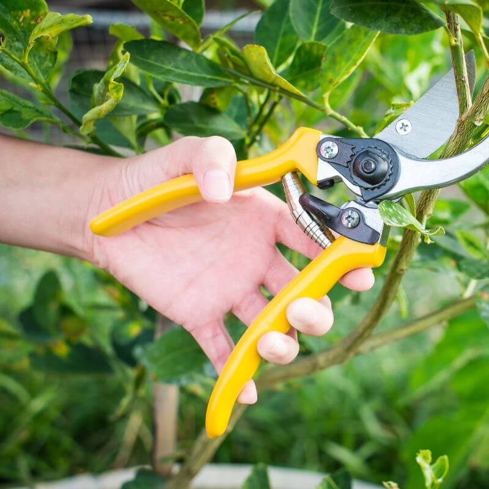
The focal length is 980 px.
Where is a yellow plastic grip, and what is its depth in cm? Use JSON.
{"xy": [191, 194], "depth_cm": 47.9}
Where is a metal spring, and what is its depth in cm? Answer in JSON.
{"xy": [301, 213], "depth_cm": 47.6}
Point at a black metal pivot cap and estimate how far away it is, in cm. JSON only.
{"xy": [363, 164], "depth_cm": 47.0}
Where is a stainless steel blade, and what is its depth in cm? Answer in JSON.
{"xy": [451, 165], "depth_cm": 44.1}
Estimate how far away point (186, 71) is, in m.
0.468
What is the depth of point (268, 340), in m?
0.461
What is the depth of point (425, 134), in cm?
47.7
